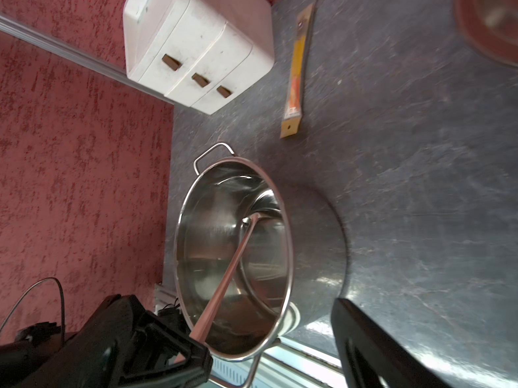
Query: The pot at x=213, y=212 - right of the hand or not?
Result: nope
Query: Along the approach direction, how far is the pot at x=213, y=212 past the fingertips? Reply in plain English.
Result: The approach-axis offset between the TCP and the pot at x=213, y=212 is 328 mm.
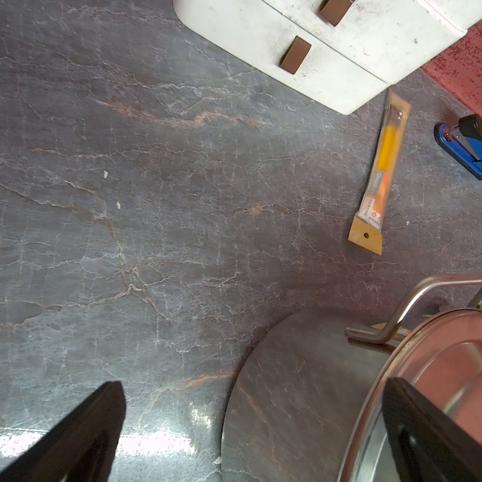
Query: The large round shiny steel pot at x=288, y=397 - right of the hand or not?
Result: yep
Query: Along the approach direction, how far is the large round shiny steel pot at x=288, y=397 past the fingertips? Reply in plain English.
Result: The approach-axis offset between the TCP and the large round shiny steel pot at x=288, y=397 is 77 mm.
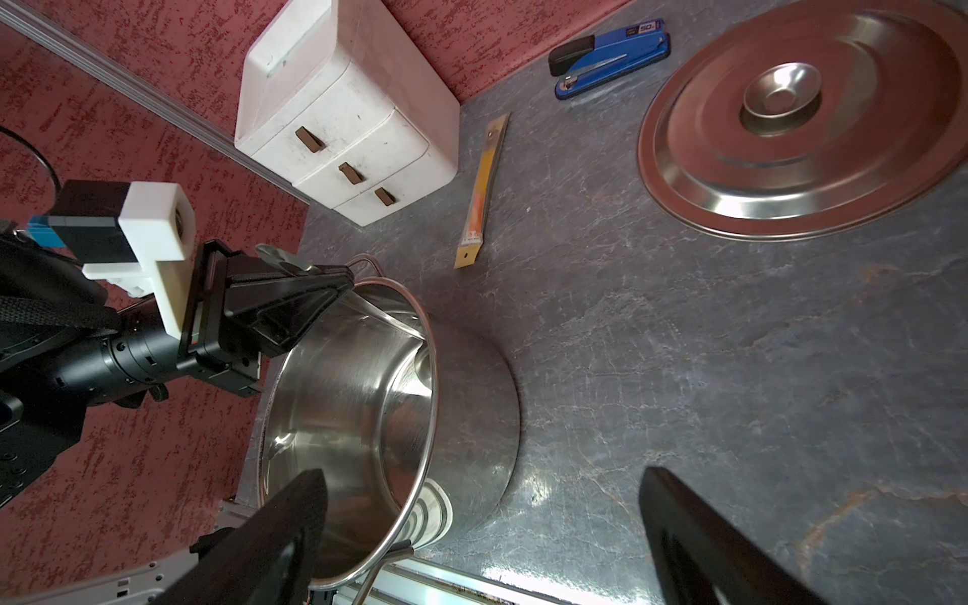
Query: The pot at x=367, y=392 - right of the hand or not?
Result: nope
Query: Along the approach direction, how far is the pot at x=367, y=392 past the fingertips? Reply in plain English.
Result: The approach-axis offset between the TCP and the pot at x=367, y=392 is 321 mm.
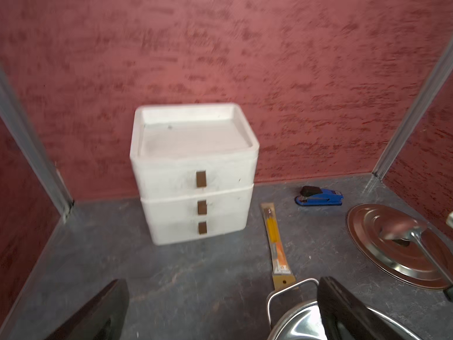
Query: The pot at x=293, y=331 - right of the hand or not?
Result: yep
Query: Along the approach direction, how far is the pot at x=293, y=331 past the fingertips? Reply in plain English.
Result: The approach-axis offset between the TCP and the pot at x=293, y=331 is 100 mm.
